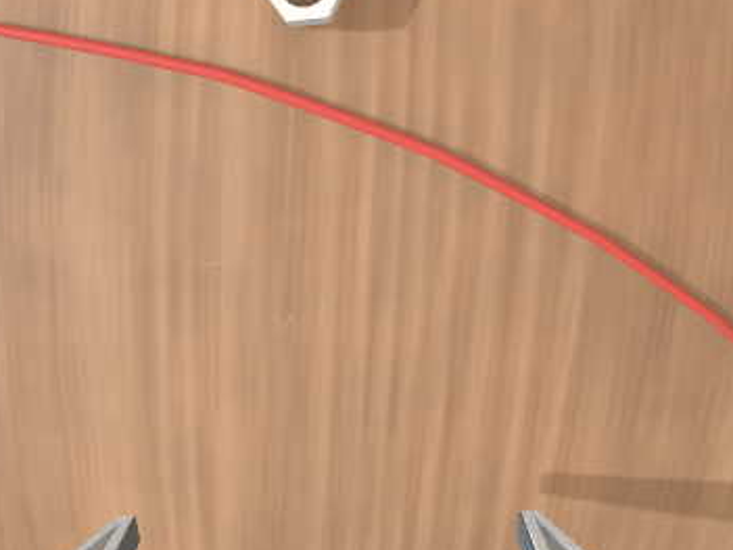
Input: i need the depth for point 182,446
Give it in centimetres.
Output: ~20.7 cm.
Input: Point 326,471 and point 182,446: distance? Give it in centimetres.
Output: ~4.6 cm.
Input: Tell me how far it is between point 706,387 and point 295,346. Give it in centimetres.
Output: ~13.1 cm.
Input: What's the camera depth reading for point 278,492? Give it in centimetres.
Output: ~21.0 cm.
